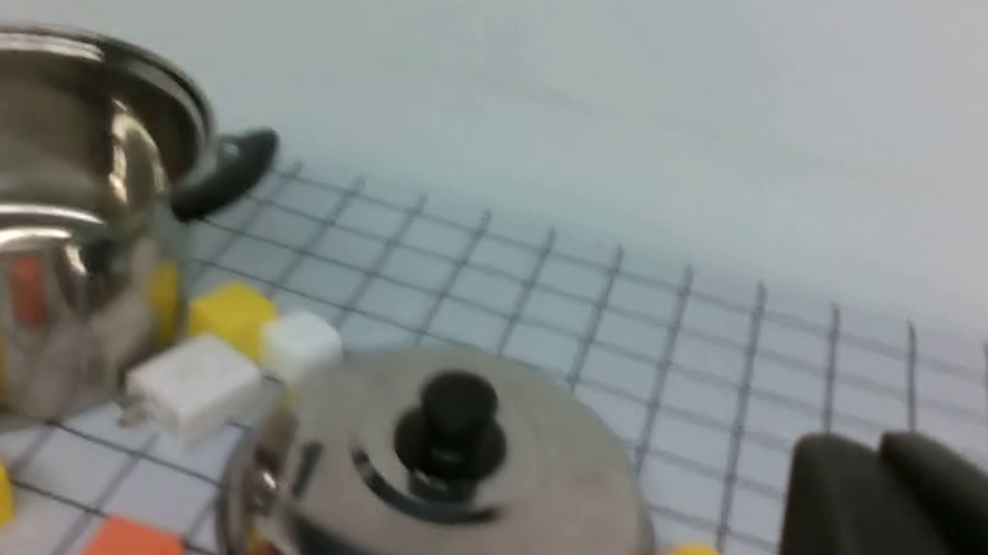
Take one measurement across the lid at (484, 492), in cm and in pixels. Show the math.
Actual span: about 19.8 cm
Endpoints: (222, 492), (638, 492)
Span in the image = 638 - 222 = 416 px
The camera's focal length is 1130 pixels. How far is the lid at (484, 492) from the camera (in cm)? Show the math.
Depth = focal length * actual span / span in the image = 1130 * 19.8 / 416 = 53.8 cm
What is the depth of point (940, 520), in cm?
9.6
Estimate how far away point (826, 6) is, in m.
0.649
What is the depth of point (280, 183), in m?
0.753
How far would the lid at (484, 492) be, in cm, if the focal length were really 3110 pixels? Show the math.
Depth = focal length * actual span / span in the image = 3110 * 19.8 / 416 = 148.0 cm
